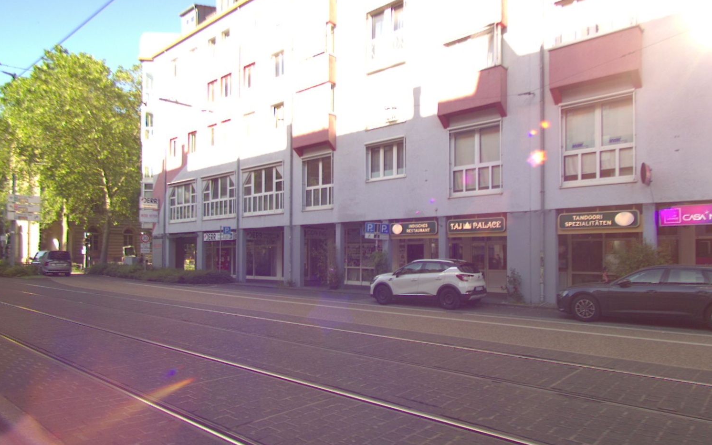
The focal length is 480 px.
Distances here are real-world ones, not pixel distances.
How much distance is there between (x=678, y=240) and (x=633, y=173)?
3.27m

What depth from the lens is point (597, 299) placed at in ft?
41.2

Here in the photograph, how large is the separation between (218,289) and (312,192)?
24.3ft

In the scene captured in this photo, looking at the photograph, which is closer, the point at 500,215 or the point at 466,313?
the point at 466,313

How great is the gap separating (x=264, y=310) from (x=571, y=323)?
28.4 ft

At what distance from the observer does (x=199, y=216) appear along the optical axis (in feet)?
99.3

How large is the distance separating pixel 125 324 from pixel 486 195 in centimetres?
1251

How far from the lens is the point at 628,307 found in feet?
38.2

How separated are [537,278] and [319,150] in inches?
472

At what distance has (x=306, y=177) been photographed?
24.0 m

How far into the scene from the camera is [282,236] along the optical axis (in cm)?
2954

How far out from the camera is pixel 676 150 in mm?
13421

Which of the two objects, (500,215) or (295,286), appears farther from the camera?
(295,286)

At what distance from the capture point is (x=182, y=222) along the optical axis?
3190 cm

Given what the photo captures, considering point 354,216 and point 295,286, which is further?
point 295,286

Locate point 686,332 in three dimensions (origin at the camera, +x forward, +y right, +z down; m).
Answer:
(10.90, 7.65, 2.47)

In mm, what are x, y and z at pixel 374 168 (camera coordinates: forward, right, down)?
(21372, 811, -2358)

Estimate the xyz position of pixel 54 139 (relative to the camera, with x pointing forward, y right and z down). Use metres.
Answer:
(36.71, -23.04, -6.15)

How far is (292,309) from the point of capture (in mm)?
14415

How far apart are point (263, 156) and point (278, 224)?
393 cm

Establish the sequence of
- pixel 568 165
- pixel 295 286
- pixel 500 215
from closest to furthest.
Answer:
1. pixel 568 165
2. pixel 500 215
3. pixel 295 286

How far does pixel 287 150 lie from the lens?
2479 centimetres

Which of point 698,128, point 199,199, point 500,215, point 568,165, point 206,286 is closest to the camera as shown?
point 698,128
